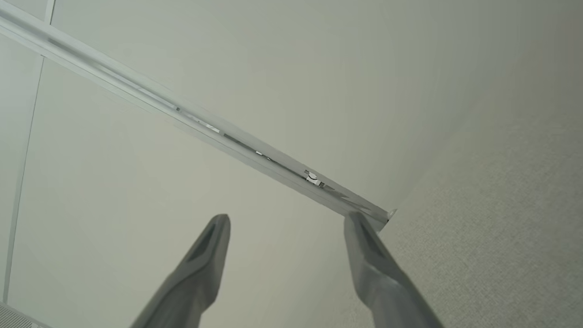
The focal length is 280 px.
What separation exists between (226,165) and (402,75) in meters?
0.490

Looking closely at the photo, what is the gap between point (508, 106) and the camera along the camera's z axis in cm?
35.2

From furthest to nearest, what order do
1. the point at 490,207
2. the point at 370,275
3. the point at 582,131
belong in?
the point at 490,207 > the point at 582,131 > the point at 370,275

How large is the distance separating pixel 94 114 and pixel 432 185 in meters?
0.836

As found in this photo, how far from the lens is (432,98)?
2.268 feet

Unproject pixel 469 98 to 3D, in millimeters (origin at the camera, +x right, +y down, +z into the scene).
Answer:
(411, -150, 682)

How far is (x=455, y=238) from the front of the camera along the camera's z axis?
0.968 ft

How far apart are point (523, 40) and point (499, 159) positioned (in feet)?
1.660

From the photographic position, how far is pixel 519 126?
1.021 feet

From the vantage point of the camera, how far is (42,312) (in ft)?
3.145

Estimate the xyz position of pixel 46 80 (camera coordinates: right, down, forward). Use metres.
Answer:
(-0.659, -0.225, 0.760)

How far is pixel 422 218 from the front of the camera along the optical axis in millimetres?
381

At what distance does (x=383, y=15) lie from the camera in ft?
2.182

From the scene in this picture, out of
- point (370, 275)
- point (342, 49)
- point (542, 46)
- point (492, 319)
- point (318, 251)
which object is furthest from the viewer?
point (318, 251)

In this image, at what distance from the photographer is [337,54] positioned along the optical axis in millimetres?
694

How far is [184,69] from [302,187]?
1.391 ft

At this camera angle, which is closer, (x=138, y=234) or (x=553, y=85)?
(x=553, y=85)

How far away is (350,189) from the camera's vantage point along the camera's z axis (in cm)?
76.9

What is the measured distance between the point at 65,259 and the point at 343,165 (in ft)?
3.156

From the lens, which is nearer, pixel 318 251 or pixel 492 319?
pixel 492 319

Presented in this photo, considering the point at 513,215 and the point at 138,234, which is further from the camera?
the point at 138,234

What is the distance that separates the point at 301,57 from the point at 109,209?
2.312 ft

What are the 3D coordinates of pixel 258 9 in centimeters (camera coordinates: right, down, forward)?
(-7.7, -35.3, 68.9)
